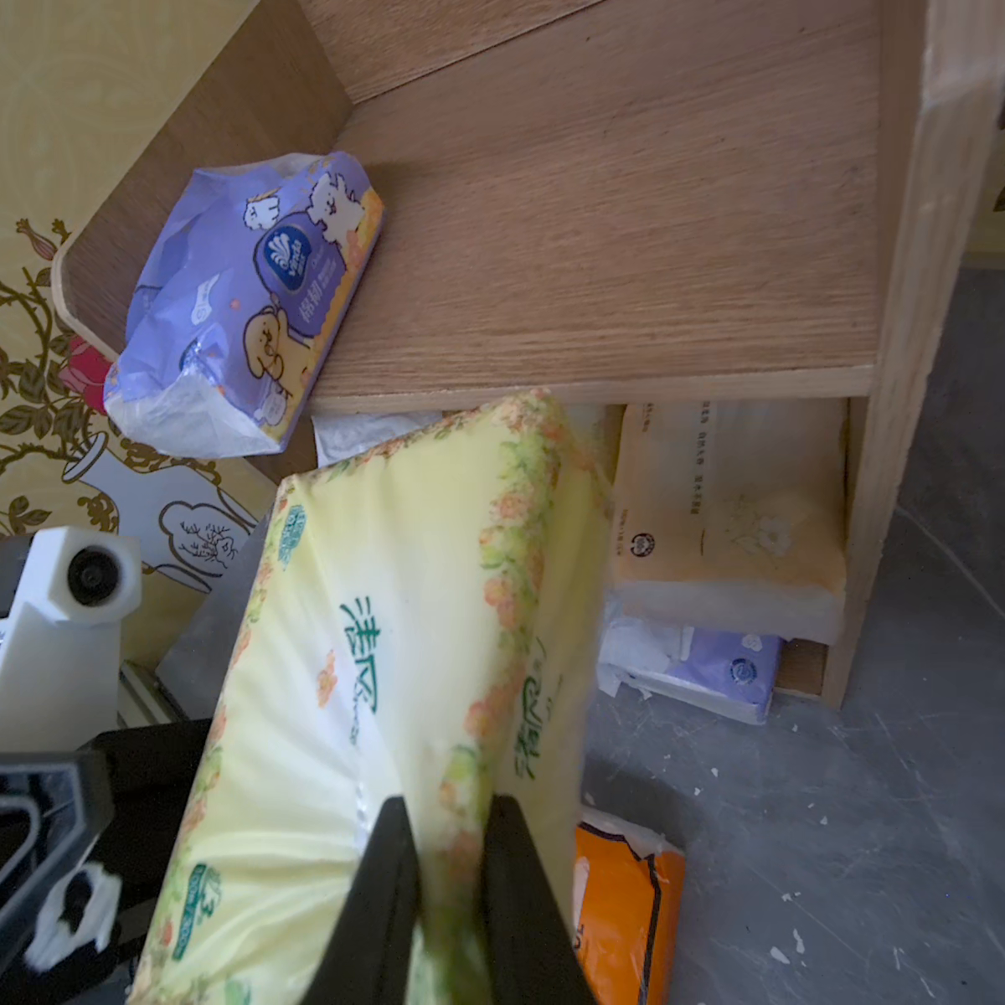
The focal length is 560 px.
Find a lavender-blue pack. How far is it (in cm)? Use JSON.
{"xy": [263, 249], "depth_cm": 23.2}
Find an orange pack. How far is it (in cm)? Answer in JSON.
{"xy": [626, 863], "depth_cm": 33.3}
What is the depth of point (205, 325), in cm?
21.9
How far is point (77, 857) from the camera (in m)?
0.12
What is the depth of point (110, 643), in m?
0.22
